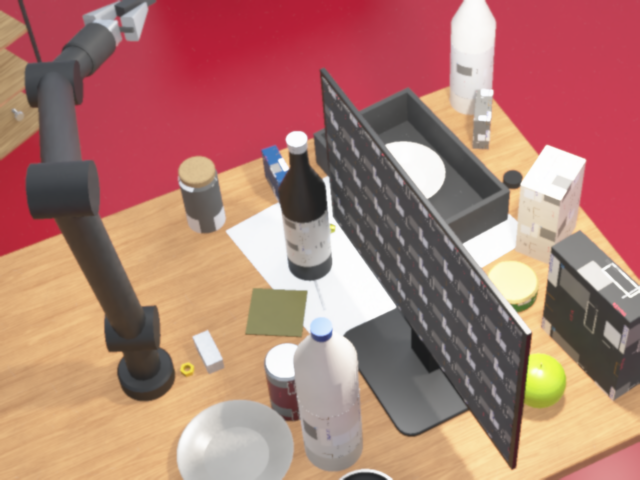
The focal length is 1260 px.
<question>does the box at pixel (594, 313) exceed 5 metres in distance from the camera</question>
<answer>nope</answer>
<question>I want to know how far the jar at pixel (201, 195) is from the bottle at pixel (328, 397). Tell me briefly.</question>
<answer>About 0.52 metres apart.</answer>
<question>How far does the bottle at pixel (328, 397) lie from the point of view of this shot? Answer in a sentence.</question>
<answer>Its depth is about 1.71 metres.</answer>
